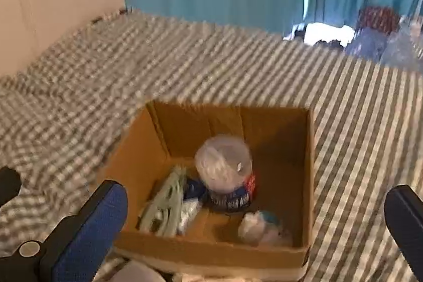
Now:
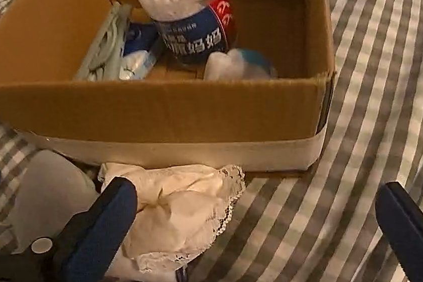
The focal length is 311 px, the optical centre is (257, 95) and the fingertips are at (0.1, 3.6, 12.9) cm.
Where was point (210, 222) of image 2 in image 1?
out of view
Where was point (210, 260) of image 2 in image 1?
out of view
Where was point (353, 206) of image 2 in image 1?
out of view
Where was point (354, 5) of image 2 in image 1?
[338, 170]
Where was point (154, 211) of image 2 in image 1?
out of view
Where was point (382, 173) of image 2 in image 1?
out of view
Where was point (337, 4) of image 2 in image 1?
[326, 170]
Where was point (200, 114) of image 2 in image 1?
[239, 256]
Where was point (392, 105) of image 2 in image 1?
[353, 243]
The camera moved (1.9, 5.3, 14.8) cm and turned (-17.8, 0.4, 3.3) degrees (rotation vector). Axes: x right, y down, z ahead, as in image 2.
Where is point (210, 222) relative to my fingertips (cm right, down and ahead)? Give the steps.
In image 1: out of view, so can't triangulate
Depth by eye ≈ 12.9 cm
Right of the camera ≈ -2.1 cm
Down from the camera ≈ 5.7 cm
Offset = (right, down, depth) − fingertips = (-2.1, 5.7, 12.9) − (0.1, 3.6, 12.9) = (-2.2, 2.1, 0.0) cm
Would closing now pinch that exact spot? no
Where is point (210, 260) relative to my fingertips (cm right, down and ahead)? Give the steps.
In image 1: out of view, so can't triangulate
Depth by eye ≈ 17.1 cm
Right of the camera ≈ -2.9 cm
Down from the camera ≈ 10.2 cm
Offset = (right, down, depth) − fingertips = (-2.9, 10.2, 17.1) − (0.1, 3.6, 12.9) = (-3.0, 6.6, 4.2) cm
Would closing now pinch that exact spot? no
